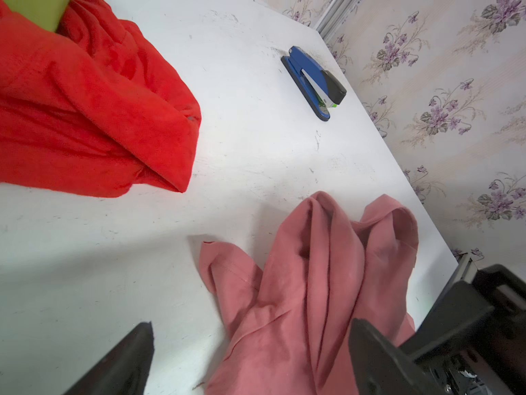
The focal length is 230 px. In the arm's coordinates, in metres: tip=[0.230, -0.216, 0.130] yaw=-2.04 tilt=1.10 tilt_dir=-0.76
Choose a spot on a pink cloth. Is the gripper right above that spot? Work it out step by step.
Pink cloth: pixel (314, 284)
Spot straight below the gripper: (178, 346)
Error right in the image ≈ 0.091 m
Error up in the image ≈ 0.041 m
Image right, in the arm's axes = (cos(yaw), sin(yaw)) = (cos(-2.04), sin(-2.04)) = (-0.452, -0.892)
Image up, in the arm's axes = (-sin(yaw), cos(yaw)) = (0.892, -0.452)
Move = error right · image right + error up · image up = 0.091 · (-0.452, -0.892) + 0.041 · (0.892, -0.452) = (-0.005, -0.100) m
New position = tip + move = (0.230, -0.216) + (-0.005, -0.100) = (0.225, -0.316) m
Length of the move = √((-0.005)² + (-0.100)²) = 0.100 m
Lined up (within 0.02 m)? 0.100 ≥ 0.02, so no
